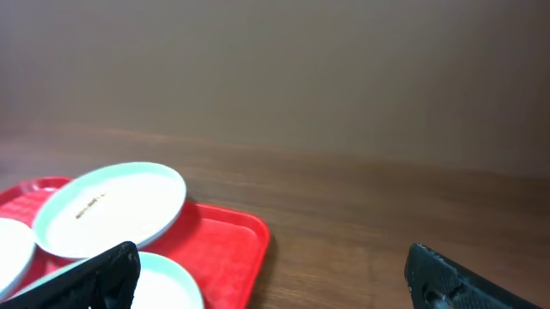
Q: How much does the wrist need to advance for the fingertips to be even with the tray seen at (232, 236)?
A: 0.212 meters forward.
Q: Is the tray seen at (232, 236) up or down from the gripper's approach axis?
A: Down.
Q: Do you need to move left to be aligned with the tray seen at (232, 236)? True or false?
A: true
